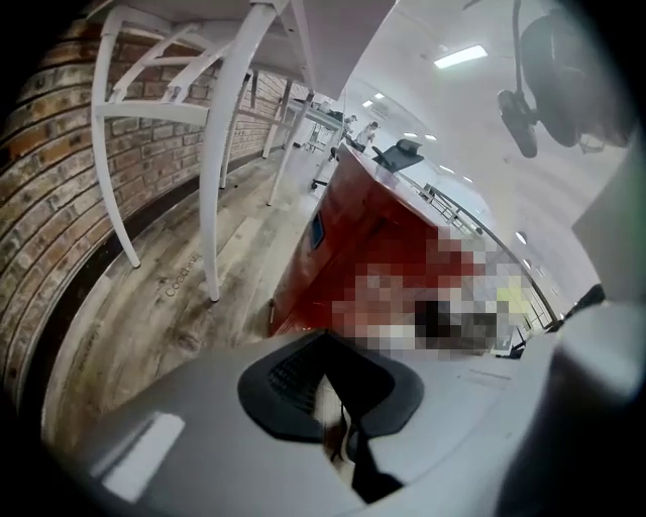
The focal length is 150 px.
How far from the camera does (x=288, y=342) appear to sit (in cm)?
8.4

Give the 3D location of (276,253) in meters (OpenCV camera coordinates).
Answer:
(-0.222, -0.012, 0.729)

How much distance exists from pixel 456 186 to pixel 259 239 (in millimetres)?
5198

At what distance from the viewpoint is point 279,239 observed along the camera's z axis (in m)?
0.81

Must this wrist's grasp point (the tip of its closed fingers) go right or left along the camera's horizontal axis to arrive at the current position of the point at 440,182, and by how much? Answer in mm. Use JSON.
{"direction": "right", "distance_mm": 3557}

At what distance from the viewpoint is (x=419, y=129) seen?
2970mm

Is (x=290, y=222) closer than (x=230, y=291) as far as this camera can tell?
No

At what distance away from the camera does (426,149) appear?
328.1 cm

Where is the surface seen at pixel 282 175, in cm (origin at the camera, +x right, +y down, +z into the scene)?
(-41.6, -86.4, 148.2)

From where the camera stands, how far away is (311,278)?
0.24m

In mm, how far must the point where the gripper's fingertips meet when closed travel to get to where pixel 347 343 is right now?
26

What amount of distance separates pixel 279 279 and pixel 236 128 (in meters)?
1.16

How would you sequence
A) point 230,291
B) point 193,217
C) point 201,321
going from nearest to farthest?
point 201,321
point 230,291
point 193,217

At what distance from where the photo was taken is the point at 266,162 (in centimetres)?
158.1

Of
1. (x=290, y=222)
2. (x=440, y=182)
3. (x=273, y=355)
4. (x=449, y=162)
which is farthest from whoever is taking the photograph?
(x=440, y=182)

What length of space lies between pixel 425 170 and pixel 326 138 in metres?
3.01

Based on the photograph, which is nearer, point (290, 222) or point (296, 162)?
point (290, 222)

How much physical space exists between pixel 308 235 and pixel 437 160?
5.29 m

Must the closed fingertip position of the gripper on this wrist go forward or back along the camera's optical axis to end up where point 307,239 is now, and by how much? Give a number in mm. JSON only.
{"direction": "forward", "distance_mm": 196}

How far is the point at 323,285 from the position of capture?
229 mm

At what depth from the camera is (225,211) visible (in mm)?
754

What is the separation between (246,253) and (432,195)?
15.980ft

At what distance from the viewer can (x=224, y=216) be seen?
72.7 cm

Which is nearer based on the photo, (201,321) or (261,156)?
(201,321)

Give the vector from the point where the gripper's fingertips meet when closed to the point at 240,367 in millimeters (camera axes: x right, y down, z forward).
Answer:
(-45, -2, -53)

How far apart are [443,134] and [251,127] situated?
462.9cm

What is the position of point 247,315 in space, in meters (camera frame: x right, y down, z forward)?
(-0.254, 0.204, 0.478)
